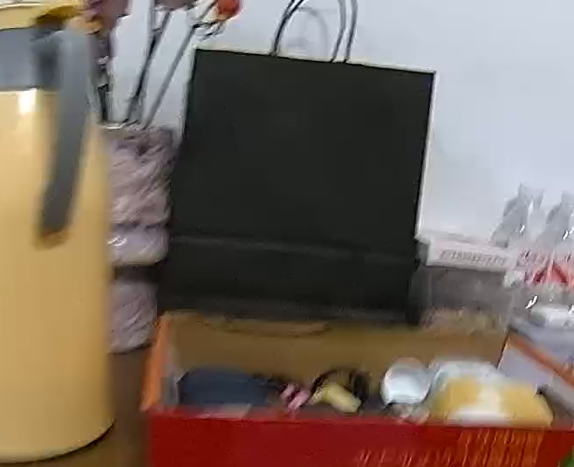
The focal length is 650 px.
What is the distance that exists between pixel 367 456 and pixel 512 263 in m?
0.36

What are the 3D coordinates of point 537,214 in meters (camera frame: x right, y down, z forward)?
(0.315, -0.036, 0.789)

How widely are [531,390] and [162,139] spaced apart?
42.9 centimetres

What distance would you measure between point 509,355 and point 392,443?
28.1 cm

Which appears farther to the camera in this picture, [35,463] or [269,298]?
[269,298]

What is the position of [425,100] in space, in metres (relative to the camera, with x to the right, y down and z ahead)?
(0.139, -0.143, 0.660)

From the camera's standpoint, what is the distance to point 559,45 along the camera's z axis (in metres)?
0.77

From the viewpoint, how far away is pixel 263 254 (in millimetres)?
673

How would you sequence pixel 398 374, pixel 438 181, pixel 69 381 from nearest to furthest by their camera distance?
pixel 69 381, pixel 398 374, pixel 438 181

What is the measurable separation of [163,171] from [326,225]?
0.18 meters

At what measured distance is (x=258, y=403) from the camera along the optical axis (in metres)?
0.48

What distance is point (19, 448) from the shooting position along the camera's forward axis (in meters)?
0.40

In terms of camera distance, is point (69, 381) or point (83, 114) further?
point (69, 381)

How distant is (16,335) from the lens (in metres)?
0.39

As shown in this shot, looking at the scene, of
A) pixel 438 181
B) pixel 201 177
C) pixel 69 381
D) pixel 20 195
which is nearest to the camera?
pixel 20 195

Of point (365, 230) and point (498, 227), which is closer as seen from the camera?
point (365, 230)

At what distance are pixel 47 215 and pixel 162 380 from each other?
0.419 ft

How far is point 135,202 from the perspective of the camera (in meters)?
0.65

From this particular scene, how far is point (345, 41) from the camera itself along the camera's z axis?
75.6 centimetres

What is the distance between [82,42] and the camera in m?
0.38

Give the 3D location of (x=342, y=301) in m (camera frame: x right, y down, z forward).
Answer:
(0.058, 0.071, 0.680)

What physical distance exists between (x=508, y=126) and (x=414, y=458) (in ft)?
1.79

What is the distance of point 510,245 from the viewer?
2.492ft
